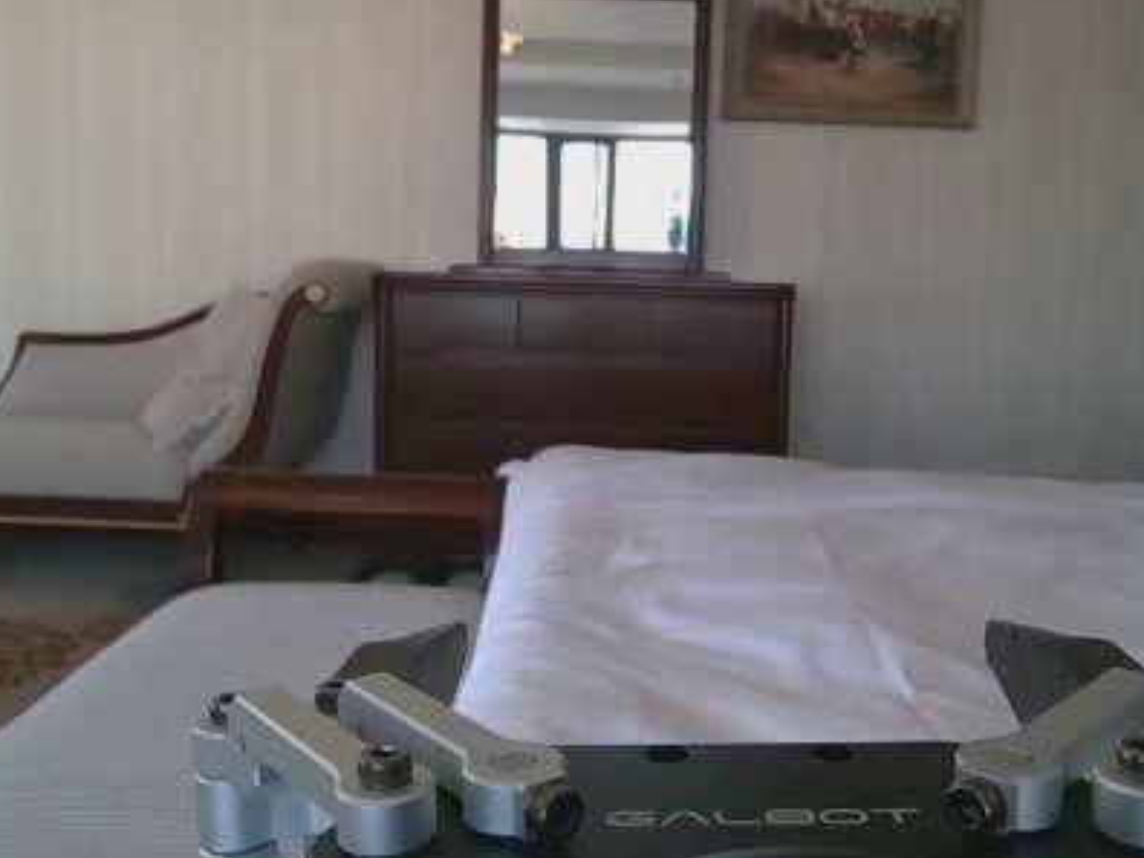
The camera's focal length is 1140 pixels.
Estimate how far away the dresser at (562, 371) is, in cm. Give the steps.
Actual size ≈ 111.1 cm
Edge pixels: (377, 371), (787, 371)
Size in pixels = 787 - 377 = 410 px
Depth = focal length × actual size / size in pixels = 1140 × 111.1 / 410 = 308.9 cm
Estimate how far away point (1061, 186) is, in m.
3.575
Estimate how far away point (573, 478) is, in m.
1.489
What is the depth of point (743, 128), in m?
3.518
